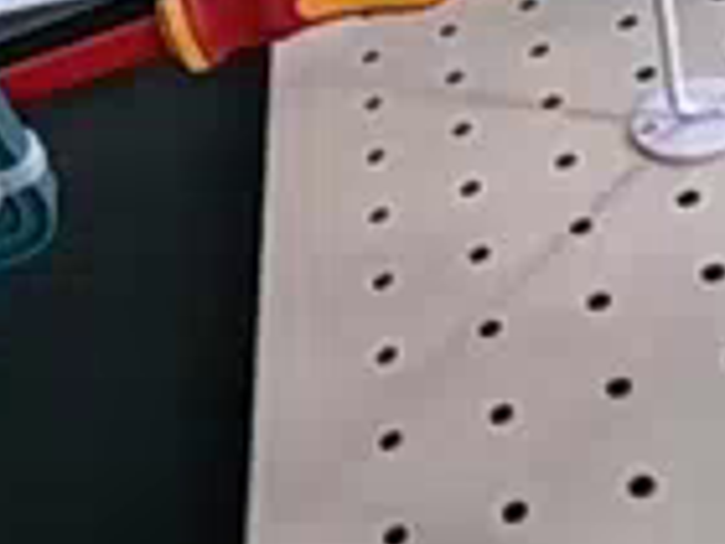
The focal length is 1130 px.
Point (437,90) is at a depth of 0.384 m.
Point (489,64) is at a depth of 0.383 m.
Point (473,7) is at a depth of 0.411 m.
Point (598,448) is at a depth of 0.265 m.
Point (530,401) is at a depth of 0.281 m.
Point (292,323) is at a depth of 0.329 m.
